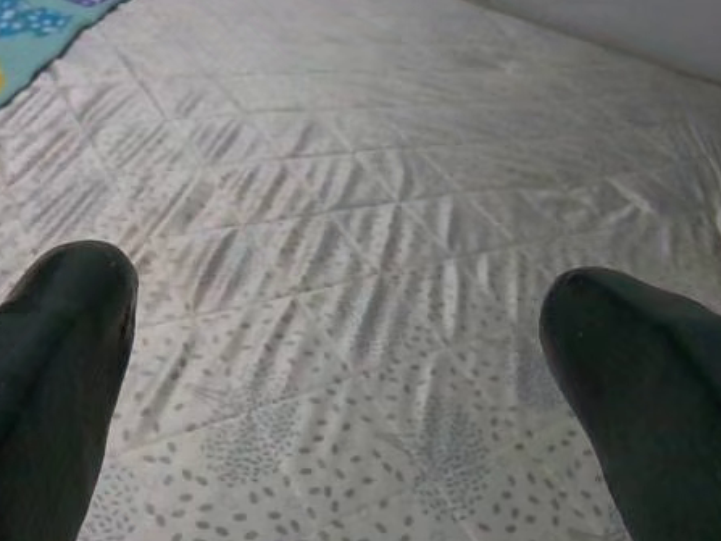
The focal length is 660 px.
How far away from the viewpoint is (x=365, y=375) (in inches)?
21.79

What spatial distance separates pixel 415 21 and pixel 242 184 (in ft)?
2.108

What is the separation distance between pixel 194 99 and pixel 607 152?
616mm

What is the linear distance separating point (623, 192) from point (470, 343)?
1.449ft

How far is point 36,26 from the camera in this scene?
796mm

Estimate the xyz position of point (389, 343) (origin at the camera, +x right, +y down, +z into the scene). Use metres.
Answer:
(0.025, 0.064, 0.588)

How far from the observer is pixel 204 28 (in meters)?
0.924

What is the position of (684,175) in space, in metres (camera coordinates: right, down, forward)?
(0.489, -0.146, 1.033)

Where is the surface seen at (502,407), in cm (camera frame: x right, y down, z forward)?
(12.0, 11.7, 57.6)

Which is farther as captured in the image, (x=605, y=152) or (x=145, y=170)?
(x=605, y=152)

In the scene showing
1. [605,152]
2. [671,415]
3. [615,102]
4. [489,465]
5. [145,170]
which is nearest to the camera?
[671,415]

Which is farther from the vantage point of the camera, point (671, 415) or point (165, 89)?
point (165, 89)

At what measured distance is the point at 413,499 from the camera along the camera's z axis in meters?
0.484

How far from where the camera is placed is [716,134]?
1186 millimetres

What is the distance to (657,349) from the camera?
0.079m

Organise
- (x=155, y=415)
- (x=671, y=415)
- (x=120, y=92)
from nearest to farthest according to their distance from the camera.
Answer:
(x=671, y=415) < (x=155, y=415) < (x=120, y=92)

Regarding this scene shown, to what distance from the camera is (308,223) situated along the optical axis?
0.674 meters

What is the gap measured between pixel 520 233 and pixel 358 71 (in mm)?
359

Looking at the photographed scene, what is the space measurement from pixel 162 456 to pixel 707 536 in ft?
1.395

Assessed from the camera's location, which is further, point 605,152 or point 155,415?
point 605,152

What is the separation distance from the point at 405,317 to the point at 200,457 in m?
0.242

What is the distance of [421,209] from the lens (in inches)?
29.71

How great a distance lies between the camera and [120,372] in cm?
9.6
